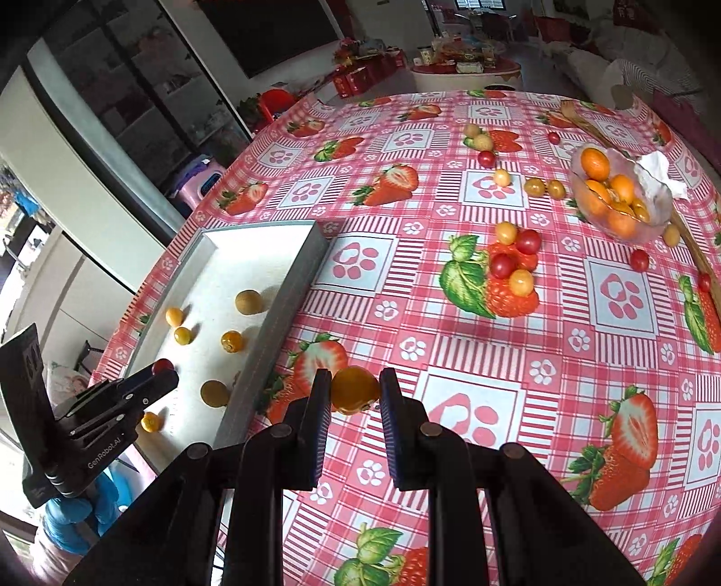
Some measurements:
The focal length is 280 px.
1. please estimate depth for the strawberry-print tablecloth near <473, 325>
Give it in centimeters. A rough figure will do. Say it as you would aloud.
Nineteen centimetres.
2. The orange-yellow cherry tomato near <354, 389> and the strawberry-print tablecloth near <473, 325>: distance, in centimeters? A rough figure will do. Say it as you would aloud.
Twelve centimetres.
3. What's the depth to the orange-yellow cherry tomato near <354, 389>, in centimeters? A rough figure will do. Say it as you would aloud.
Twelve centimetres.
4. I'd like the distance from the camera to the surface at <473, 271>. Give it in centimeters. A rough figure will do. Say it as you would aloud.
Twenty-one centimetres.
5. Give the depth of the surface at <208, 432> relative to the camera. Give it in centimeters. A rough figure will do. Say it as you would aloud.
Twenty-two centimetres.
